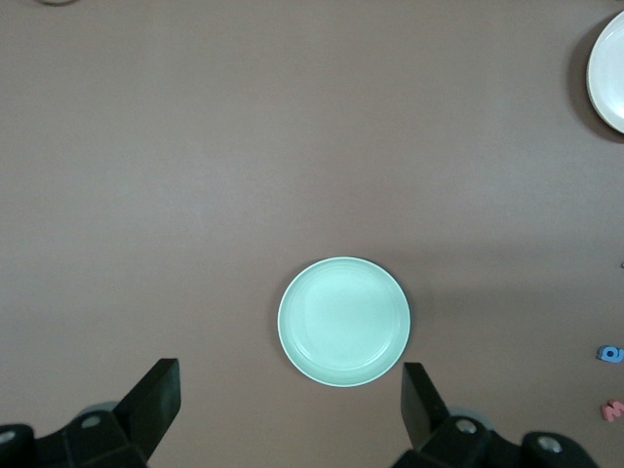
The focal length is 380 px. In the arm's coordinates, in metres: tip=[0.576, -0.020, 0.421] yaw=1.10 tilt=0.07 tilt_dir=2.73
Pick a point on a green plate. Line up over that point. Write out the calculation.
Green plate: at (343, 320)
Where the gripper would land: (310, 274)
Error right in the picture ~ 0.052 m
Error up in the picture ~ -0.075 m
Picture right, in the arm's axes = (cos(yaw), sin(yaw)) = (cos(1.10), sin(1.10)) = (0.454, 0.891)
Picture up, in the arm's axes = (-sin(yaw), cos(yaw)) = (-0.891, 0.454)
Move = error right * picture right + error up * picture up = 0.052 * (0.454, 0.891) + (-0.075) * (-0.891, 0.454) = (0.090, 0.012) m
Goal = tip + move = (0.576, -0.020) + (0.090, 0.012) = (0.666, -0.008) m
Distance to move = sqrt(0.090**2 + 0.012**2) = 0.091 m
Already lined up (within 0.02 m)? 0.091 >= 0.02, so no
